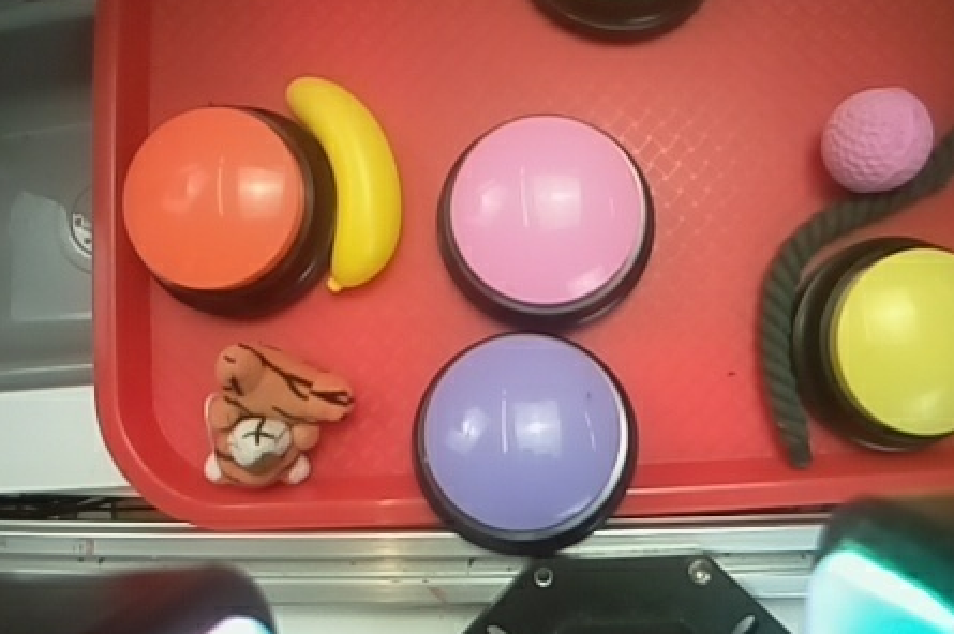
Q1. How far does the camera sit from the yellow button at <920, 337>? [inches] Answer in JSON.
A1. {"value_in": 10.1}

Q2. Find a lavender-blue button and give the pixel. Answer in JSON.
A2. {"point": [522, 438]}

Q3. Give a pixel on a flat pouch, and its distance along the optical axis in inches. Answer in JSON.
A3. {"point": null, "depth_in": null}

